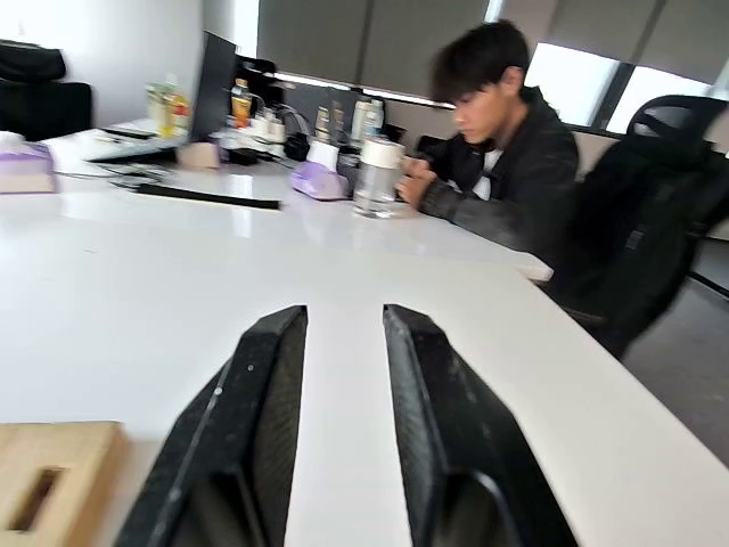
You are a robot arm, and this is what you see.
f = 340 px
the spot at x=443, y=336 camera range (cm): 7.3
shallower of the spot at x=21, y=438 and the spot at x=656, y=130: spot at x=21, y=438
depth at the spot at x=671, y=196 (cm): 82.9
deeper object, the spot at x=42, y=471 vs the spot at x=456, y=160: spot at x=456, y=160
the spot at x=657, y=427 distance from lens (cm): 29.4
